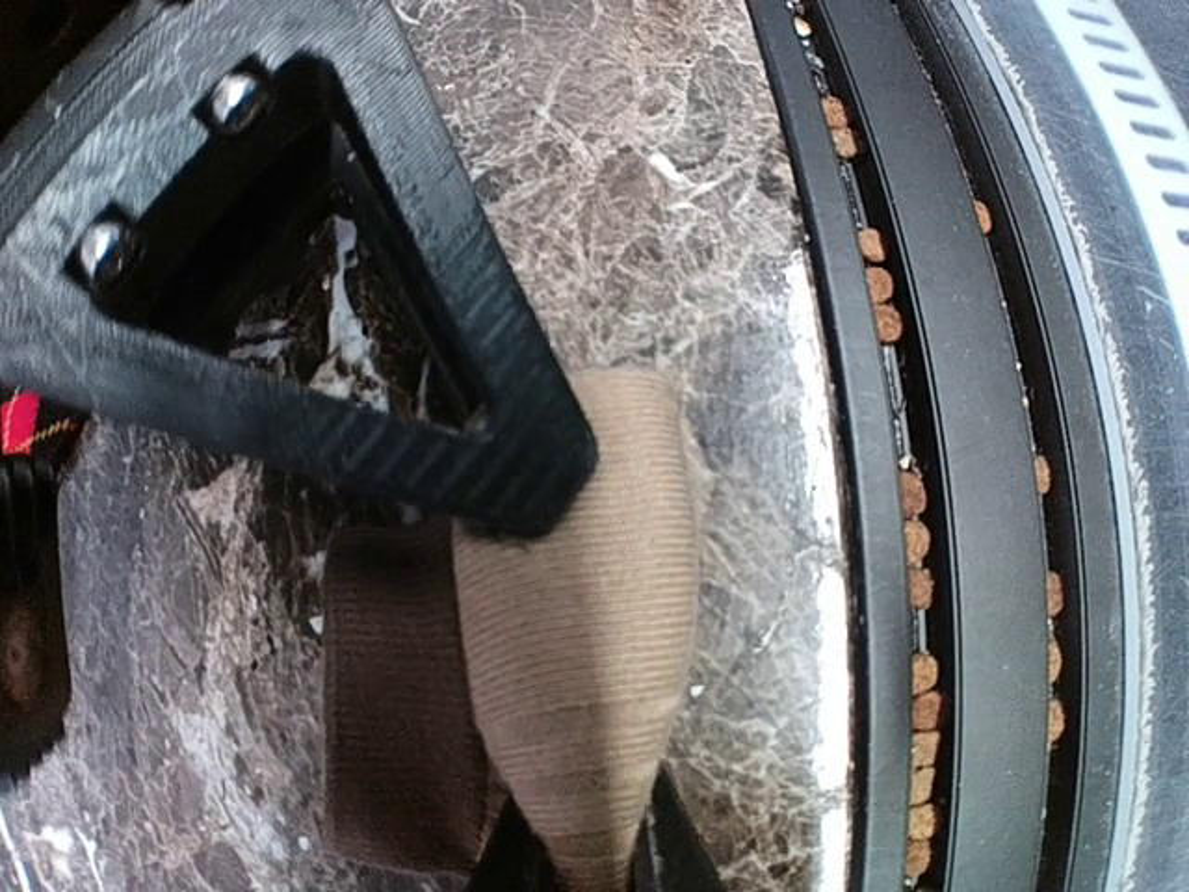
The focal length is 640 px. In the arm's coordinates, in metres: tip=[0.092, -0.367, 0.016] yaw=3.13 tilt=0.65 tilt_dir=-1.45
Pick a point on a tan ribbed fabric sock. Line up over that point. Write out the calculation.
Tan ribbed fabric sock: pixel (580, 614)
Spot straight below the gripper: (594, 785)
Gap right in the image ≈ 0.001 m
Gap up in the image ≈ 0.029 m
Image right, in the arm's axes = (cos(yaw), sin(yaw)) = (cos(3.13), sin(3.13)) = (-1.000, 0.012)
Image up, in the arm's axes = (-sin(yaw), cos(yaw)) = (-0.012, -1.000)
Move = gap right × image right + gap up × image up = 0.001 × (-1.000, 0.012) + 0.029 × (-0.012, -1.000) = (-0.001, -0.029) m
Target = tip + move = (0.092, -0.367) + (-0.001, -0.029) = (0.091, -0.396) m
Distance to move = √((-0.001)² + (-0.029)²) = 0.029 m
Lined up already (within 0.02 m)? 0.029 ≥ 0.02, so no
